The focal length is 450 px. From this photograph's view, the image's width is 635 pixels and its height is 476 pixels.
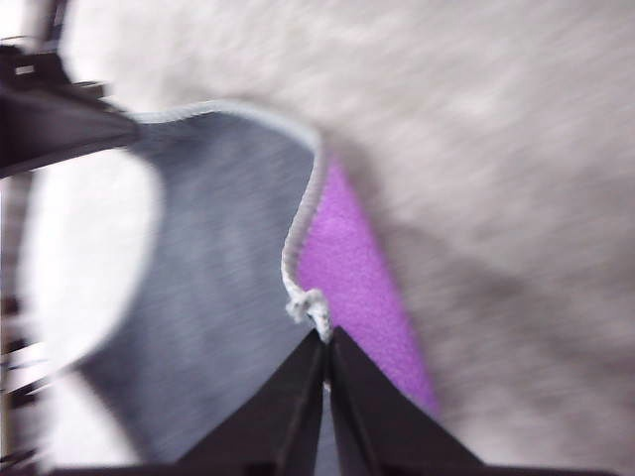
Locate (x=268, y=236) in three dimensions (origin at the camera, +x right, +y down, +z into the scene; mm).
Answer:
(-27, 0, 208)

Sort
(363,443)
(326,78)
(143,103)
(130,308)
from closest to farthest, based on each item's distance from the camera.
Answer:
(363,443) → (326,78) → (130,308) → (143,103)

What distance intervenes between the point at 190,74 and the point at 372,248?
21.6 cm

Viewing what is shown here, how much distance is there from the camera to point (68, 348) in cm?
48.0

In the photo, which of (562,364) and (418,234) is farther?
(418,234)

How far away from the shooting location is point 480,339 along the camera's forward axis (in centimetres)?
12.3

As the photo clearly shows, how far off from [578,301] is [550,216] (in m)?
0.02

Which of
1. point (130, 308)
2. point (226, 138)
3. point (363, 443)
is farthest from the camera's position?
point (130, 308)

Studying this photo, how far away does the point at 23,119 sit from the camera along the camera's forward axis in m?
0.21

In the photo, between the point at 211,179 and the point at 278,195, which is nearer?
the point at 278,195

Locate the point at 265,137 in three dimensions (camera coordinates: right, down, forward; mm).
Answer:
(-30, -49, 221)

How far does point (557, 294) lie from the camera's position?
0.358ft

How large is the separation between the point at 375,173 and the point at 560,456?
10.0 centimetres

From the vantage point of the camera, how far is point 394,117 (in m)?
0.16

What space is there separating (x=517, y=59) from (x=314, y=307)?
0.287ft

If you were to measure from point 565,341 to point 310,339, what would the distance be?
61 mm

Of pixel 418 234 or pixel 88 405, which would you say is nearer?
pixel 418 234

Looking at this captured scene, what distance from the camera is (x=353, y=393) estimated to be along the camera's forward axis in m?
0.09

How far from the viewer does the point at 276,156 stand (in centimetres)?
21.2

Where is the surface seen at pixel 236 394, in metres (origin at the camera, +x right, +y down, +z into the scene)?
(-0.042, 0.075, 0.214)

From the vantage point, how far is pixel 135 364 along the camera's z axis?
1.008ft

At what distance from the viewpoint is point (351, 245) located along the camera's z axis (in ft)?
0.53

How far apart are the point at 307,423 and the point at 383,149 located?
10.3 centimetres
